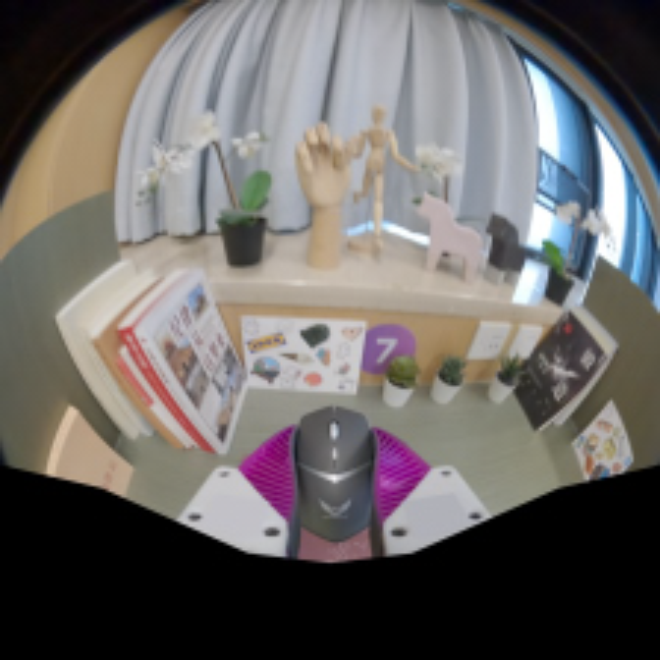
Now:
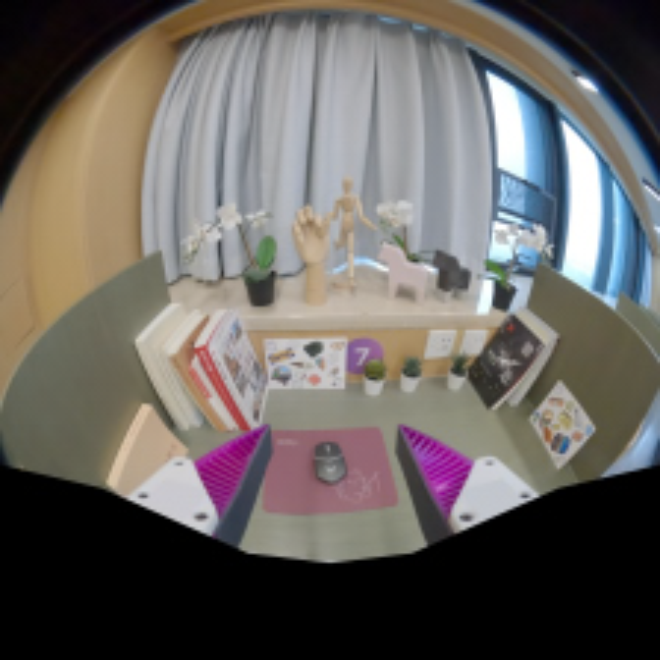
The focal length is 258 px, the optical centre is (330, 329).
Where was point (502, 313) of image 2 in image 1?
[558, 309]
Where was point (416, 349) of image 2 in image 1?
[460, 345]
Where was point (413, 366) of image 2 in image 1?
[455, 370]
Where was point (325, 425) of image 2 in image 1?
hidden
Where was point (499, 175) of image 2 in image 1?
[540, 154]
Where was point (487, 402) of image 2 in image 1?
[534, 421]
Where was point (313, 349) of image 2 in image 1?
[315, 335]
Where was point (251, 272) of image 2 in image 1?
[229, 214]
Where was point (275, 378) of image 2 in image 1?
[257, 373]
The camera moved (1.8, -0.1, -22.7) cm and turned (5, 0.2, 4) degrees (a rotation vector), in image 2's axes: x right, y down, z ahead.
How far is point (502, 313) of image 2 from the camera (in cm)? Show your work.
Same point in image 1: (558, 309)
Lens distortion: too large to triangulate
Depth by eye ≈ 67.3 cm
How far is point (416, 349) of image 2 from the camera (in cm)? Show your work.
Same point in image 1: (460, 345)
Lens distortion: too large to triangulate
Depth by eye ≈ 69.3 cm
